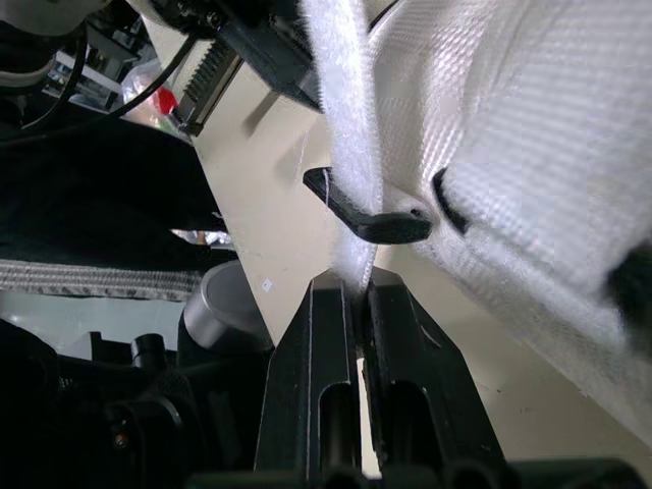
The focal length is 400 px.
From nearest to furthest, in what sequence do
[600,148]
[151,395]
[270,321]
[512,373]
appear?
[600,148]
[512,373]
[270,321]
[151,395]

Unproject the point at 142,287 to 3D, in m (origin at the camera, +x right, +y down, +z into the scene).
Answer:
(-0.367, 0.080, 0.780)

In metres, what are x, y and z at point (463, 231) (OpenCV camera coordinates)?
(0.022, -0.003, 0.064)

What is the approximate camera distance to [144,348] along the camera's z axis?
1.584 ft

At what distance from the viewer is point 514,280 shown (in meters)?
0.059

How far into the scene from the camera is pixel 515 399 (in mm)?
92

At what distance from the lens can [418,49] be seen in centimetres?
8.1

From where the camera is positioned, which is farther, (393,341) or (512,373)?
(512,373)

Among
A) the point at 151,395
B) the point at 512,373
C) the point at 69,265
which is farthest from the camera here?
the point at 69,265

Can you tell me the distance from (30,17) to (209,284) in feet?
0.711

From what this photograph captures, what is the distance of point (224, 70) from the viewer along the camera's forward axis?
15.6cm

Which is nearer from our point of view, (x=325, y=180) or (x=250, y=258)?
(x=325, y=180)

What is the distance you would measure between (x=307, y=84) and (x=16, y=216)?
650mm

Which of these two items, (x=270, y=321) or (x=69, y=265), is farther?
(x=69, y=265)

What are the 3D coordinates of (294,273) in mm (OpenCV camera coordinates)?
(-13, 10, 159)

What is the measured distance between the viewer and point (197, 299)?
33.8cm

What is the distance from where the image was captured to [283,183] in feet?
0.569

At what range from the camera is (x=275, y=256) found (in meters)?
0.168

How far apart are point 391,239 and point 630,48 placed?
40 mm

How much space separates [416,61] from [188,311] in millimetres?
309

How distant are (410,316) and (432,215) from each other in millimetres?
20

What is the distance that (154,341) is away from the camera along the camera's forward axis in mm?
497
